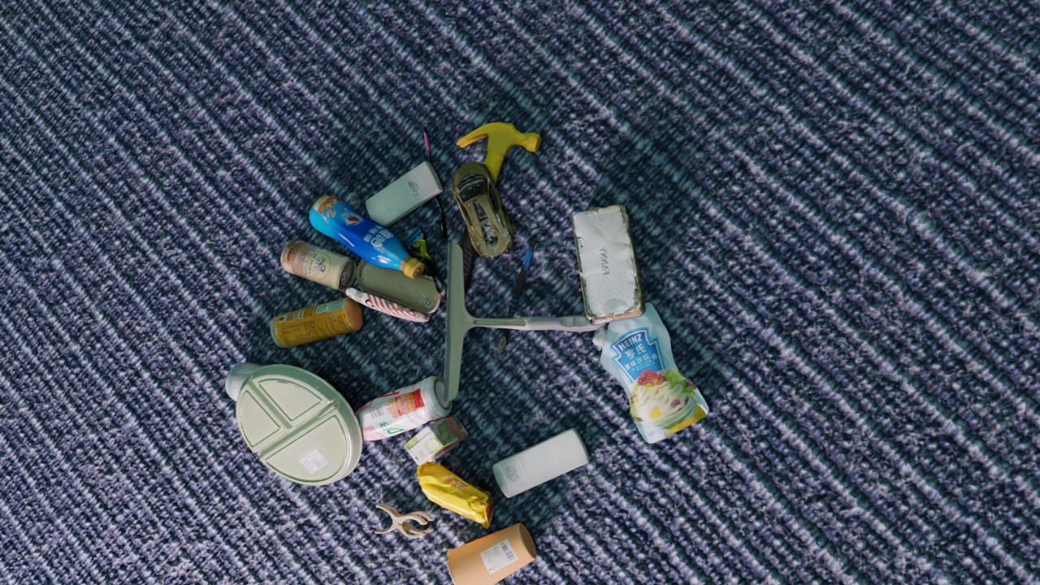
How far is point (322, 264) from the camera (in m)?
1.214
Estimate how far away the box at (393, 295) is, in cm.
120.0
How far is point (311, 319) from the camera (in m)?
1.212
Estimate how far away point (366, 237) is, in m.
1.171
